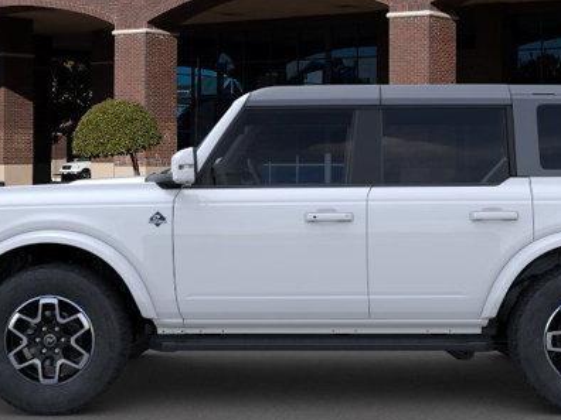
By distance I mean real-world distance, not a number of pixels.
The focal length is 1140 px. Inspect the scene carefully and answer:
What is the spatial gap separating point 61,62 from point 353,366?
157ft

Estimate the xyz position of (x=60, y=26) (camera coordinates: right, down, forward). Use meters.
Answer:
(-8.77, -7.34, 45.84)

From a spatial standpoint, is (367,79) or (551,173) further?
(367,79)

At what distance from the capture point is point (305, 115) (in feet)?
24.7

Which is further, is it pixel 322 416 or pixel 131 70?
pixel 131 70

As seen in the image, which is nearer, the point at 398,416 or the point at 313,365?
the point at 398,416

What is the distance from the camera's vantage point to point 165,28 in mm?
35395

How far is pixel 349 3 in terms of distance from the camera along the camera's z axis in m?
37.6

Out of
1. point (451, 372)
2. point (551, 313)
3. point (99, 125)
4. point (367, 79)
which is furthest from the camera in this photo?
point (367, 79)

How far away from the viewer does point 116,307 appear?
7451mm

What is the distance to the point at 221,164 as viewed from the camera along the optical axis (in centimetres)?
749

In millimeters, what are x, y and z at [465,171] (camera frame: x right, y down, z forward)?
(1201, -248, 7396)

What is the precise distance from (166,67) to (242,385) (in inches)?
1094

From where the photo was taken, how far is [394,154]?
746 centimetres

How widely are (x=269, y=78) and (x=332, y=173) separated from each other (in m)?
36.6

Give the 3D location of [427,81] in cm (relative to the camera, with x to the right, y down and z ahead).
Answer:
(388, -341, 3011)

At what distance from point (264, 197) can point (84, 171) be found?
45.0 m

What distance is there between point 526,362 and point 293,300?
4.98 feet

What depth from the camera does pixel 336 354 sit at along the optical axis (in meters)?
9.77

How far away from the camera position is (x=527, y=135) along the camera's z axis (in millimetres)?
7419

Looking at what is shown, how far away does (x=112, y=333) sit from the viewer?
24.0ft

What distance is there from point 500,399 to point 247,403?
1.73 m

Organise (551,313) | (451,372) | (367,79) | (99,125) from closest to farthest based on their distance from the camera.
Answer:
(551,313)
(451,372)
(99,125)
(367,79)
